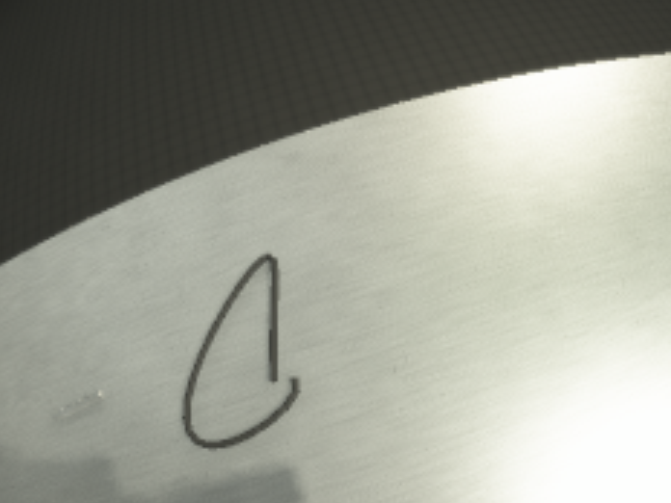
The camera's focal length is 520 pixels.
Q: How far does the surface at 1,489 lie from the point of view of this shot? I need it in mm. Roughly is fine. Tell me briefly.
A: Estimated at 345 millimetres.
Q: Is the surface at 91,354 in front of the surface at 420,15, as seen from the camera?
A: Yes
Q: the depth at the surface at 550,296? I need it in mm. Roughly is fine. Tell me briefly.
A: Approximately 341 millimetres.
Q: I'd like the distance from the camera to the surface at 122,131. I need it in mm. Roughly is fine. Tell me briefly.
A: The surface at 122,131 sits about 1393 millimetres away.
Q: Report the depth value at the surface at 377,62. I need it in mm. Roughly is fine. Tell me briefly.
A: It's about 1347 millimetres away.
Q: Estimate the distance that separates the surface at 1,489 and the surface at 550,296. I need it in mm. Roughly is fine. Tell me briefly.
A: About 467 millimetres apart.
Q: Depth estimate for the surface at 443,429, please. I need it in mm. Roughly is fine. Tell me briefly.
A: Looks like 315 millimetres.
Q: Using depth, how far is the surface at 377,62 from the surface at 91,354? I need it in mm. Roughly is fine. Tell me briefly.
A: Straight line: 1170 millimetres.
